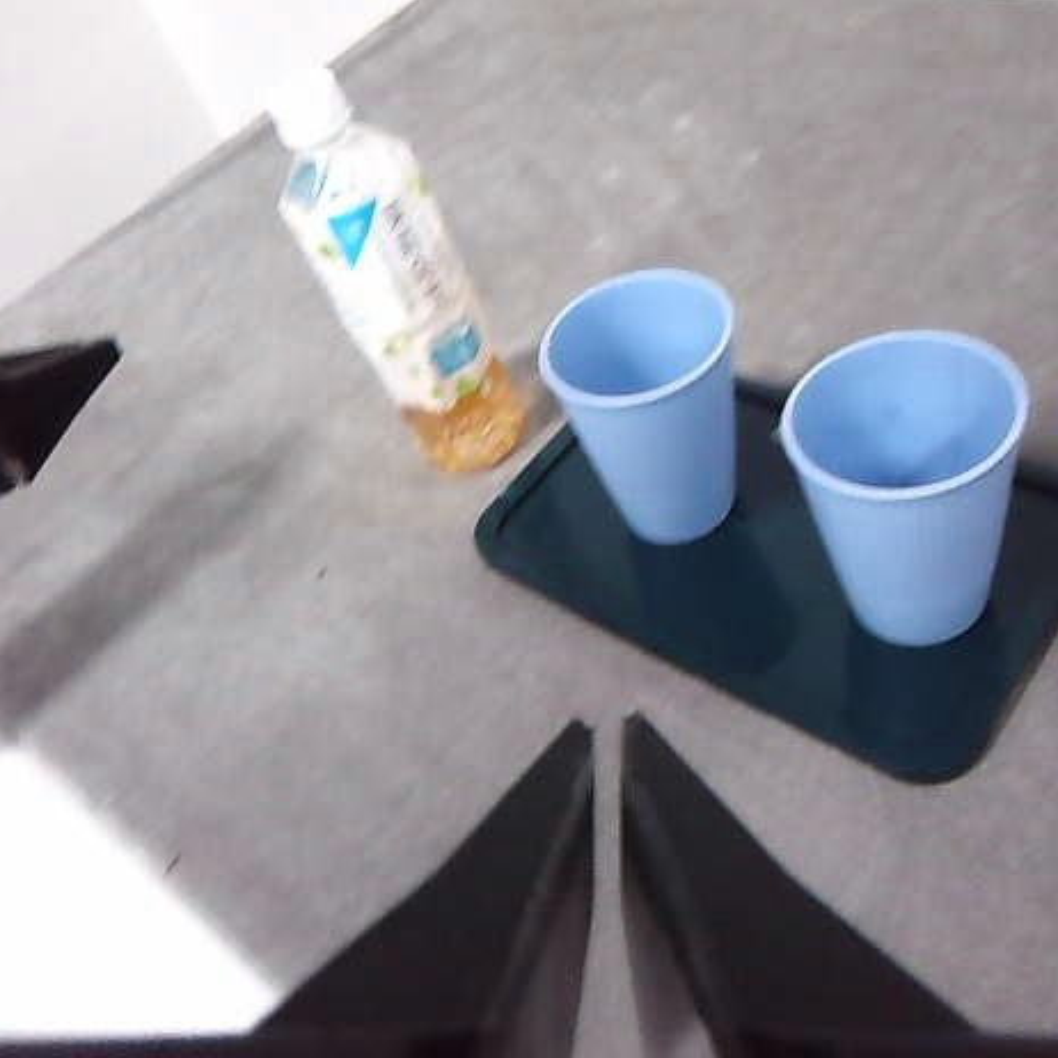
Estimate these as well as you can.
The real-world length of the bottle at <362, 216> comes to approximately 21.2 centimeters.
The breadth of the bottle at <362, 216> is about 6.3 centimeters.
From where the picture was taken, the bottle at <362, 216> is about 46.0 centimeters away.
